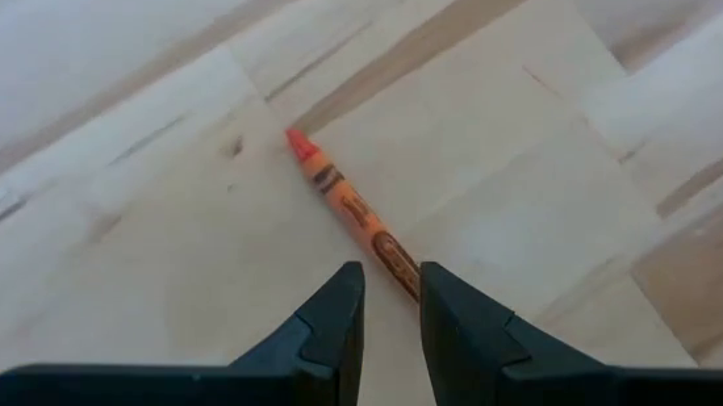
Query: how far pixel [519, 342] from the orange crayon located at [352, 216]
A) 14.2 centimetres
B) 25.8 centimetres
C) 7.8 centimetres
Result: C
Query: how far pixel [201, 272] from pixel [518, 313]
A) 2.6 centimetres
B) 20.3 centimetres
C) 10.2 centimetres
D) 5.1 centimetres
Result: C
Query: how far pixel [544, 220] from pixel [297, 221]
A) 32.5 centimetres
B) 16.3 centimetres
C) 8.2 centimetres
Result: C
